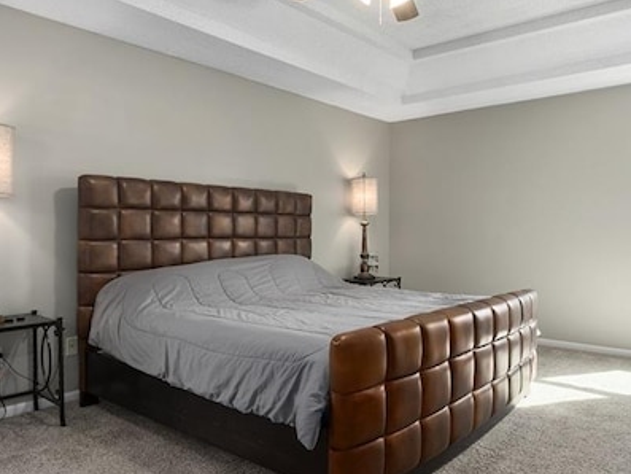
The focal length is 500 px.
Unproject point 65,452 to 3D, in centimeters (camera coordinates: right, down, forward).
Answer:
(-123, 108, 265)

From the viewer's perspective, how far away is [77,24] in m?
3.45

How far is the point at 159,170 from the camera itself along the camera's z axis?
388 centimetres

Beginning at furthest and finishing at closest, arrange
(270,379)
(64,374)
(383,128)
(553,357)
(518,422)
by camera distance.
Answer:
(383,128), (553,357), (64,374), (518,422), (270,379)

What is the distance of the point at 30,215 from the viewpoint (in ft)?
10.9

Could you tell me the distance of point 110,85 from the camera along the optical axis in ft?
12.0

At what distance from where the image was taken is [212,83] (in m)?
4.19

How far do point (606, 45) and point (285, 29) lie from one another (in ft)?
8.15

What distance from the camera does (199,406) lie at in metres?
2.48

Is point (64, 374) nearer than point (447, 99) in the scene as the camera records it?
Yes

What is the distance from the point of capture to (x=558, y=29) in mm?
3642

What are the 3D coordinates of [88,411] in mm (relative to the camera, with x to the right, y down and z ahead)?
(-1378, 1078, 3247)

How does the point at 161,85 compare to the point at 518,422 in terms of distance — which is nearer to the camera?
the point at 518,422

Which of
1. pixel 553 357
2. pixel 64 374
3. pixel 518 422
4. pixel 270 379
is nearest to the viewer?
pixel 270 379

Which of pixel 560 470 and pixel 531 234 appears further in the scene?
pixel 531 234

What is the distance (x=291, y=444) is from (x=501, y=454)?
1.12 meters

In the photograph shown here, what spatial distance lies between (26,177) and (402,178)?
374 cm

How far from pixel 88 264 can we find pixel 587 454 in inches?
123

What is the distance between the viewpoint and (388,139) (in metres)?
5.90

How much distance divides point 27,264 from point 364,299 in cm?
211

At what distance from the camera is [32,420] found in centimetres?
310

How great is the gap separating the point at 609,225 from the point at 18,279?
4.52 m

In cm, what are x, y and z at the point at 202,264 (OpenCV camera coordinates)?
(-77, 20, 362)
